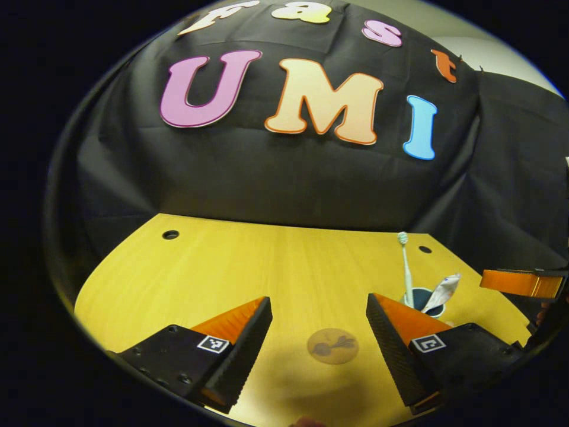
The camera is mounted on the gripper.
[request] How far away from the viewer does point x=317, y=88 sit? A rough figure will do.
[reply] 45 centimeters
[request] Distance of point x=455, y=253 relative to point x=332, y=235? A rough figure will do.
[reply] 68 centimeters
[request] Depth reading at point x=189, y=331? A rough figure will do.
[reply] 7 centimeters
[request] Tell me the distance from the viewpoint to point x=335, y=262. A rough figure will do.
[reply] 45 centimeters
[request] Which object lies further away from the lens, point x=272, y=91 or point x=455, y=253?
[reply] Point x=455, y=253
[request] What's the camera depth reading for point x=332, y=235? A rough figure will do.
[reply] 60 centimeters
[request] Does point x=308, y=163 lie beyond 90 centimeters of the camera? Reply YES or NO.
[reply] NO
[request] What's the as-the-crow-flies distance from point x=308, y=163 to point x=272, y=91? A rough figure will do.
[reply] 28 centimeters
